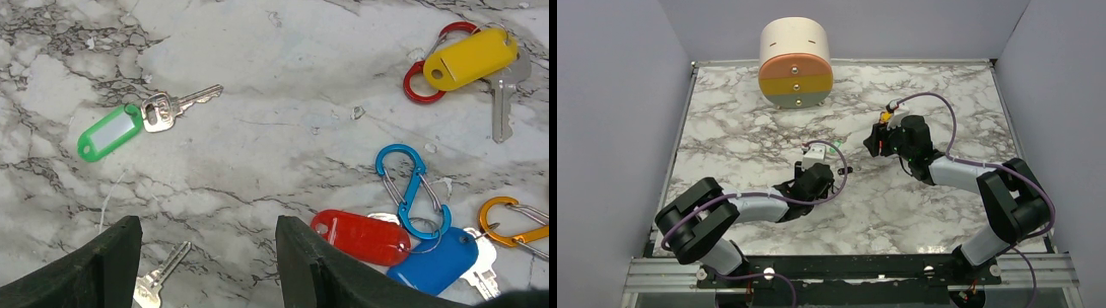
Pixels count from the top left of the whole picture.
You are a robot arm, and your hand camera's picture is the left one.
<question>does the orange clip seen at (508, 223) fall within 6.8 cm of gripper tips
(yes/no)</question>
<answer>no</answer>
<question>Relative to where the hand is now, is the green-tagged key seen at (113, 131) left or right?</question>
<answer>left</answer>
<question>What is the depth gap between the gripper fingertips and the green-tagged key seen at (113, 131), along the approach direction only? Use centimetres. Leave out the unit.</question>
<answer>10.0</answer>
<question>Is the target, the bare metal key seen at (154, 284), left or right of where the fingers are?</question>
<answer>left</answer>
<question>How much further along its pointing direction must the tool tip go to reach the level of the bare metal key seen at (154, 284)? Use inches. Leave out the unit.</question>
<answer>0.6</answer>
